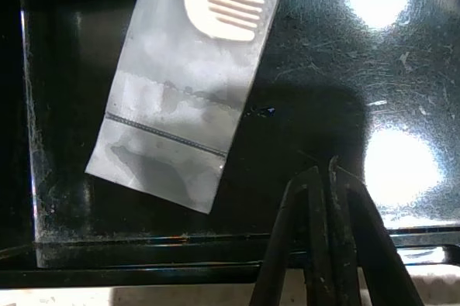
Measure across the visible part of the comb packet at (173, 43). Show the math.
Actual size ≈ 4.1 cm
Edges: (127, 29), (256, 70)
Apparent size = √((256 - 127)² + (70 - 29)²) = 135 px
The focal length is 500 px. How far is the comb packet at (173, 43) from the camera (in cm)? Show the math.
Depth = focal length × actual size / apparent size = 500 × 4.1 / 135 = 15.2 cm
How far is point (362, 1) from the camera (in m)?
0.145
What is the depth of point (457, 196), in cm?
14.8
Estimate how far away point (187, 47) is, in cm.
14.8
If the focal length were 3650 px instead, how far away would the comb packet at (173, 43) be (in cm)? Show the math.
Depth = focal length × actual size / apparent size = 3650 × 4.1 / 135 = 110.9 cm
